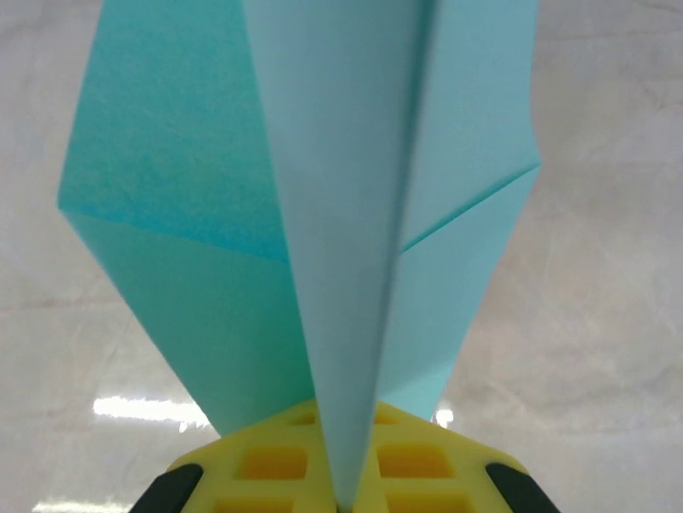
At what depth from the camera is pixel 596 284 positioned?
0.110m

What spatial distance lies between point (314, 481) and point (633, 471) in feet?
0.393

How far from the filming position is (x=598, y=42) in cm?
9.3

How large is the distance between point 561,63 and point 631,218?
0.042m

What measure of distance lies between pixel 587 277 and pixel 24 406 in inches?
5.98

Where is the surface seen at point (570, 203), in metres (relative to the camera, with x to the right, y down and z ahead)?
(0.056, -0.013, 0.103)

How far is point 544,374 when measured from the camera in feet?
0.382

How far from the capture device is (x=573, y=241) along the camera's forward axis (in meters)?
0.106

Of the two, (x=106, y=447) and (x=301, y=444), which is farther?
(x=106, y=447)

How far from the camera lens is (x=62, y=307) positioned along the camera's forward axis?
0.104 meters

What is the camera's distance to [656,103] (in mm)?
98

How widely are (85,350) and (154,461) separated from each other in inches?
1.48

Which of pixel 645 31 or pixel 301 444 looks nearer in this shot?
pixel 301 444

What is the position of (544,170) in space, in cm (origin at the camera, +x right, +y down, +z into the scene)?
(4.8, -2.0, 10.1)

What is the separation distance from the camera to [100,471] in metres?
0.118

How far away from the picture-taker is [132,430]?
0.114m

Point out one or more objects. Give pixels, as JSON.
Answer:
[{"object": "plane", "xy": [341, 214]}]

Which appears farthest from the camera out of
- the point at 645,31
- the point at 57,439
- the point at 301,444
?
the point at 57,439
